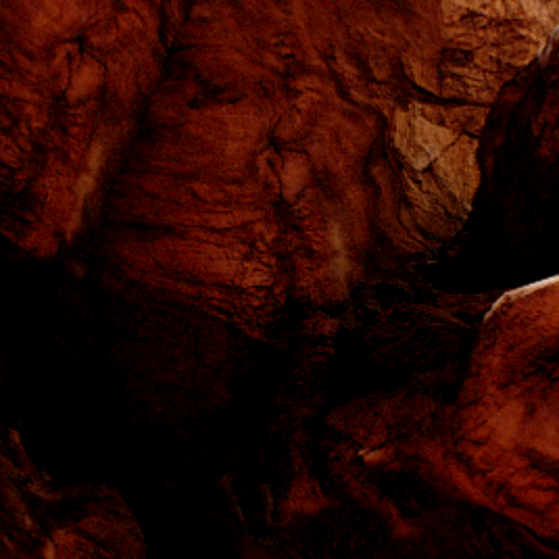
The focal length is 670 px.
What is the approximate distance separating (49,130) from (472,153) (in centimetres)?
1091

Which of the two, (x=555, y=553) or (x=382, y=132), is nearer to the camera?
(x=555, y=553)

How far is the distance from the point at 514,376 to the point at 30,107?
10.5 meters

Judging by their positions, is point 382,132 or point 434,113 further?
point 434,113

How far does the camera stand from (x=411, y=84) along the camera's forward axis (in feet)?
57.0

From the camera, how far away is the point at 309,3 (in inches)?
627

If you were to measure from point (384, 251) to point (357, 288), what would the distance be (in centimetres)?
126

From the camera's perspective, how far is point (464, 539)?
396 inches

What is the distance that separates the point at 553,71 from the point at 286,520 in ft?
30.5

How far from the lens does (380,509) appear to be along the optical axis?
10.5m

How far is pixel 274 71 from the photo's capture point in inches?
604

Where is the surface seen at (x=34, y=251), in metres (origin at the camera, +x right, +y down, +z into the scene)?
(-5.75, -0.63, 15.04)

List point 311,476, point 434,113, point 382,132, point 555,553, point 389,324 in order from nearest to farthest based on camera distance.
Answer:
point 555,553 < point 311,476 < point 389,324 < point 382,132 < point 434,113

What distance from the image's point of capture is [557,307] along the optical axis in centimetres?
808

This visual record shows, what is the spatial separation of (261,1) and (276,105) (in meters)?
2.47

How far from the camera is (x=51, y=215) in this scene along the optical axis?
48.3 feet

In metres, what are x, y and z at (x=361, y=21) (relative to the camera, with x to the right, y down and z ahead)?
(1.83, -6.00, 16.29)

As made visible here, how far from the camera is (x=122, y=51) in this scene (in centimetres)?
1442

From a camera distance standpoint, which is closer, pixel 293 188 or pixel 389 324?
pixel 389 324

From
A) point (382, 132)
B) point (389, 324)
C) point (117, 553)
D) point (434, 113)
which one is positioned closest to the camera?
point (389, 324)

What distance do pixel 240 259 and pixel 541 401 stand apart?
782cm

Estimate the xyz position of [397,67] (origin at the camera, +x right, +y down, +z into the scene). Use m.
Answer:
(2.76, -5.10, 16.91)

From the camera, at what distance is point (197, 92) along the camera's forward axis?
15172mm
